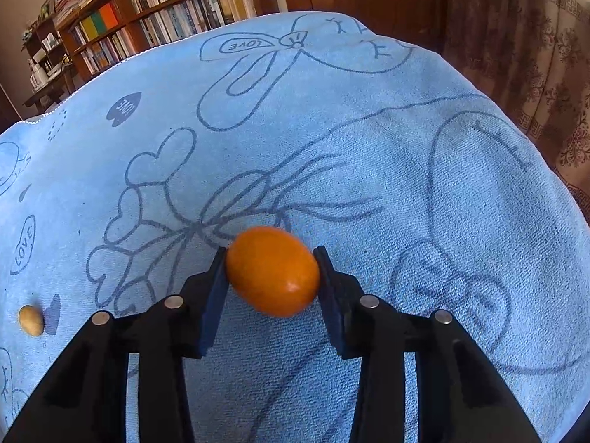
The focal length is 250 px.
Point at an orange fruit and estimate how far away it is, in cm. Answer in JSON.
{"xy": [272, 271], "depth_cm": 9.6}
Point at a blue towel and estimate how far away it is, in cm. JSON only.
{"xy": [330, 131], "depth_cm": 18.6}
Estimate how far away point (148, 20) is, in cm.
111.5
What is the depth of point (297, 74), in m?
0.244
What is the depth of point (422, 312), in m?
0.096
